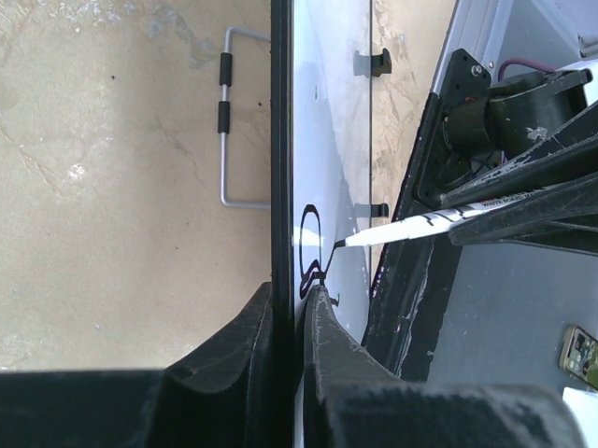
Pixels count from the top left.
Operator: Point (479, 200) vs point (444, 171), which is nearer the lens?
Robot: point (479, 200)
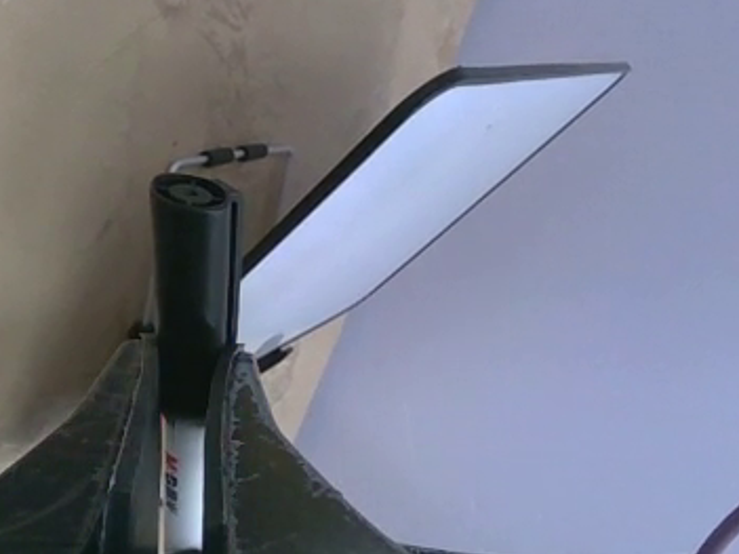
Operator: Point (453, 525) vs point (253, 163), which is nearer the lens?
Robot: point (253, 163)
